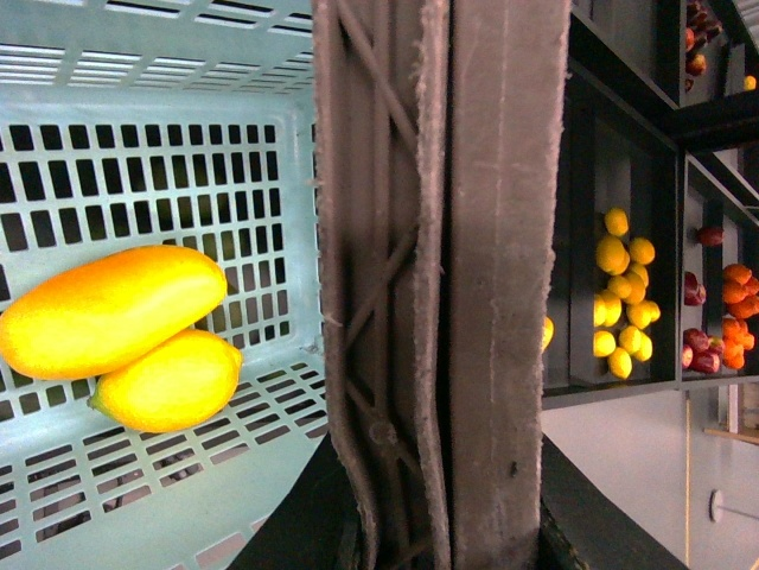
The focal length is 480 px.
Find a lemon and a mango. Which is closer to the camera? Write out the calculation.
Lemon: pixel (173, 381), depth: about 26.8 cm
Mango: pixel (107, 312), depth: about 24.1 cm
Compare the depths: 24.1 < 26.8
Answer: mango
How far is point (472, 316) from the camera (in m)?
0.069
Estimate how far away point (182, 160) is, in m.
0.301
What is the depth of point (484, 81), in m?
0.065
